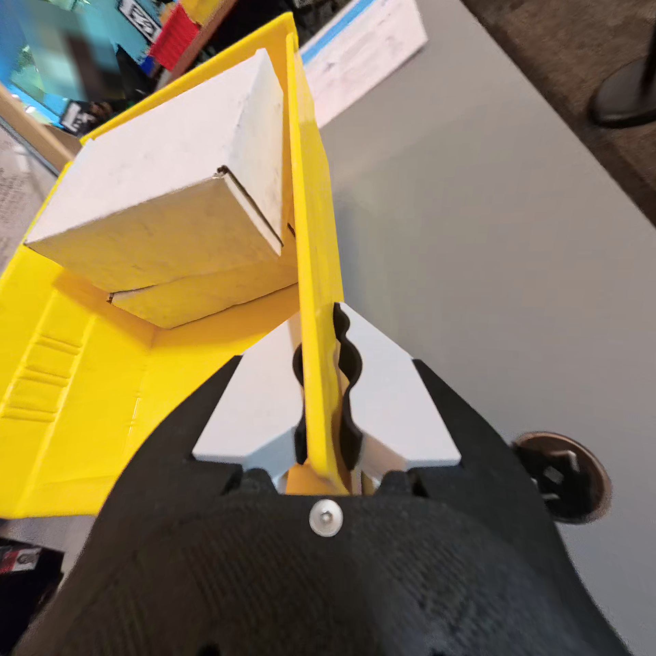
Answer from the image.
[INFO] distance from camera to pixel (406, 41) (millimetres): 314
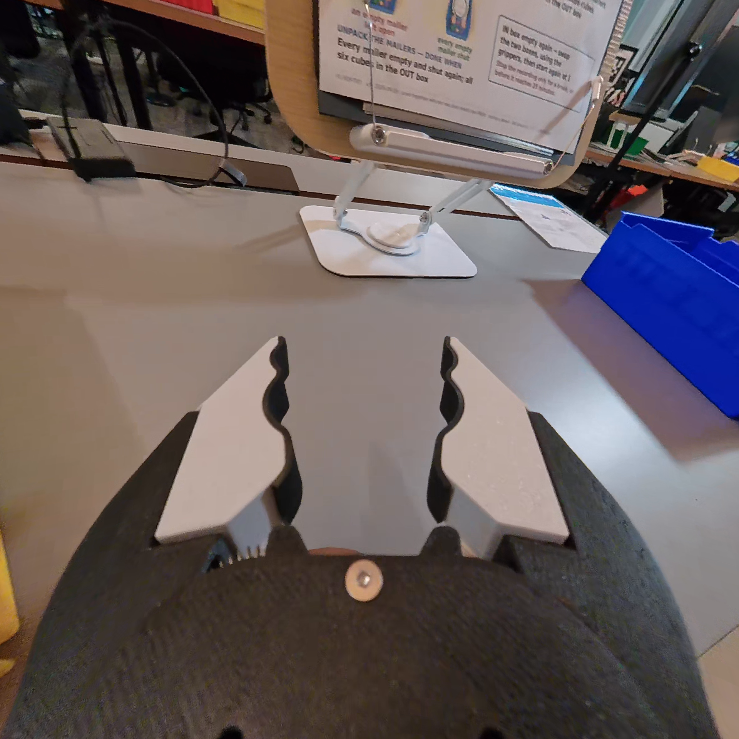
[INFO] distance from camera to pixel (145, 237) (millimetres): 317
